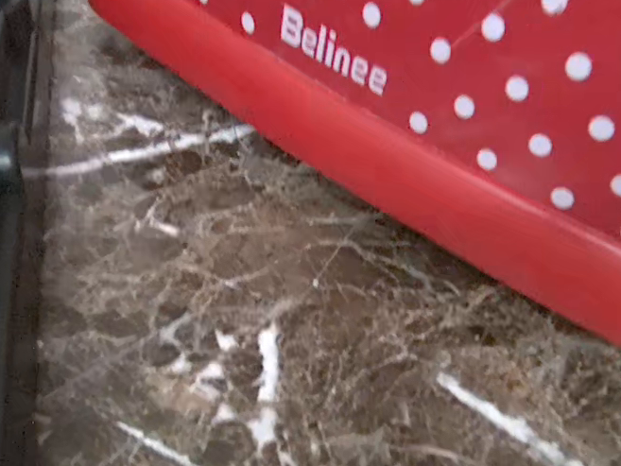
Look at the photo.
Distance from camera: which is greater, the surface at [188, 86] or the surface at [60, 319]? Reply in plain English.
Looking at the surface at [188, 86] and the surface at [60, 319], the one further back is the surface at [188, 86].
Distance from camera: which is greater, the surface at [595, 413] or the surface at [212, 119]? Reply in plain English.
Looking at the surface at [595, 413] and the surface at [212, 119], the one further back is the surface at [212, 119].
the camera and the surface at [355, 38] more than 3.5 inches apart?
yep
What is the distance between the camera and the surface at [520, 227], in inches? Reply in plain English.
The surface at [520, 227] has a depth from the camera of 7.8 inches.
